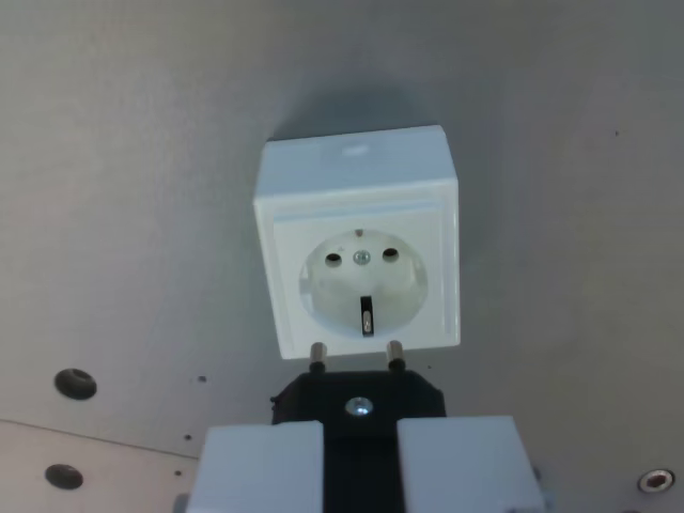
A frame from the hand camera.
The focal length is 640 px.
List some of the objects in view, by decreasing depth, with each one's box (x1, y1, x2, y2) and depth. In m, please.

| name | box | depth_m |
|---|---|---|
| metal screw | [638, 469, 674, 494] | 0.315 |
| metal screw | [353, 250, 371, 265] | 0.214 |
| white power socket | [254, 126, 460, 358] | 0.201 |

